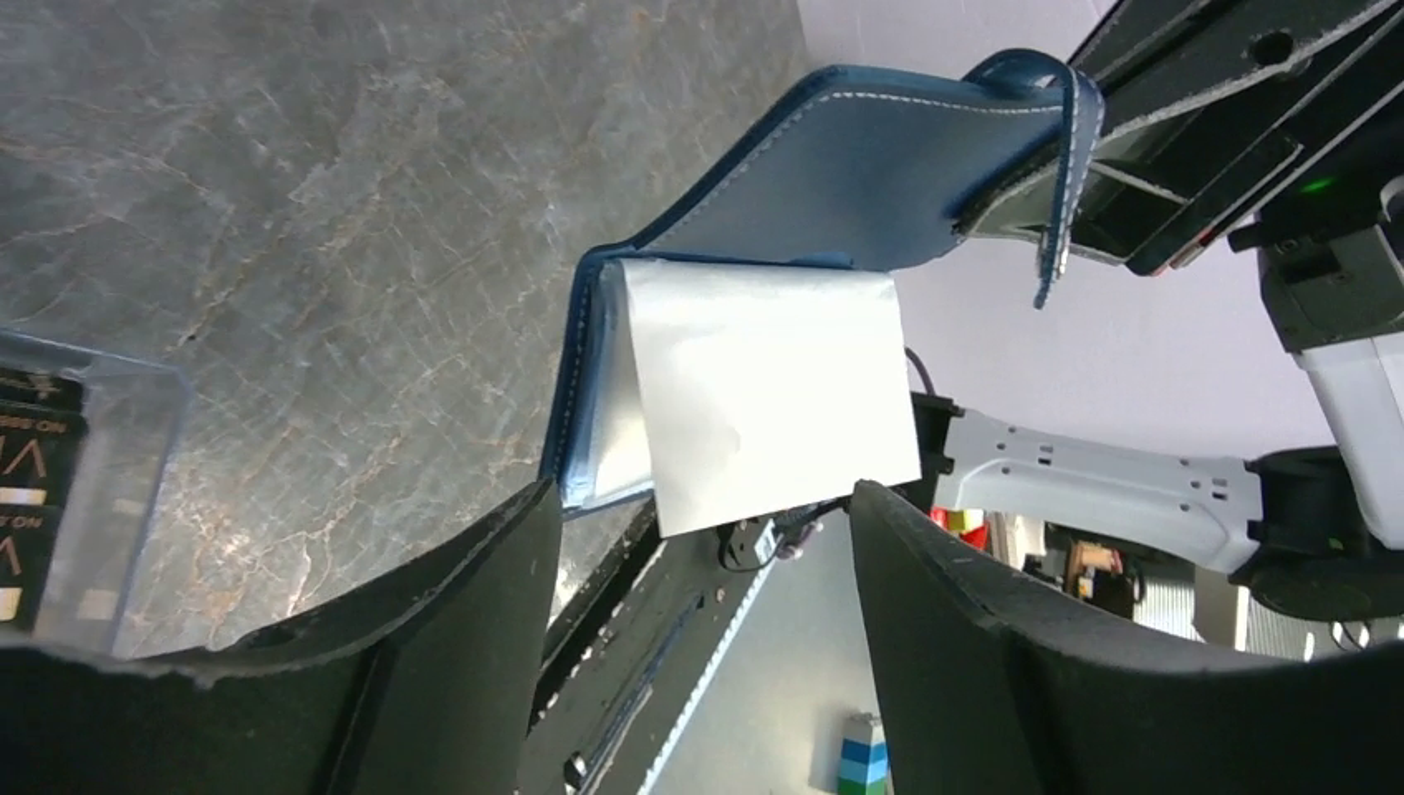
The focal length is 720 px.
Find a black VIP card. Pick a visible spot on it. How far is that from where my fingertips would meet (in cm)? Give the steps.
Where the fingertips would meet: at (703, 489), depth ~ 14.9 cm
Black VIP card: at (42, 431), depth ~ 19.8 cm
Ahead = object depth - fingertip depth = 19.8 - 14.9 = 4.9 cm
Right of the fingertips ~ -18.5 cm
Down from the fingertips ~ -1.0 cm
Straight-line distance = sqrt(ahead**2 + right**2 + down**2) = sqrt(4.9**2 + (-18.5)**2 + (-1.0)**2) = 19.2 cm
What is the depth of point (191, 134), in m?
0.242
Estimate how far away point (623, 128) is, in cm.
43.8
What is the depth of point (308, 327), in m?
0.278
